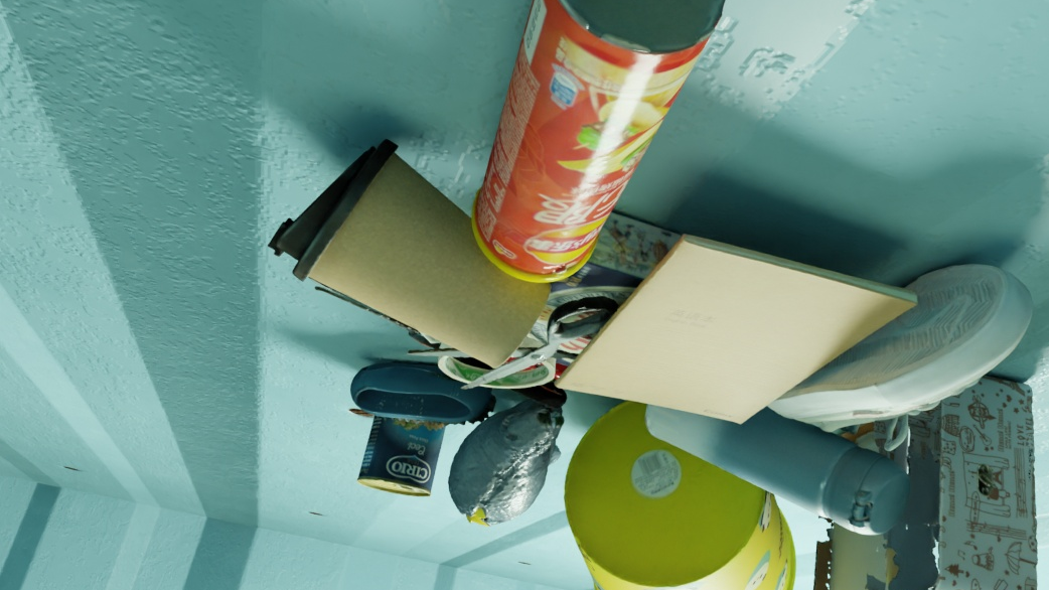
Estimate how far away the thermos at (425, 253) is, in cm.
53.1
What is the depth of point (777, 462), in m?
0.70
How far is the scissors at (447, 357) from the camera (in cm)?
75.5
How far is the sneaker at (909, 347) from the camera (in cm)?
61.2
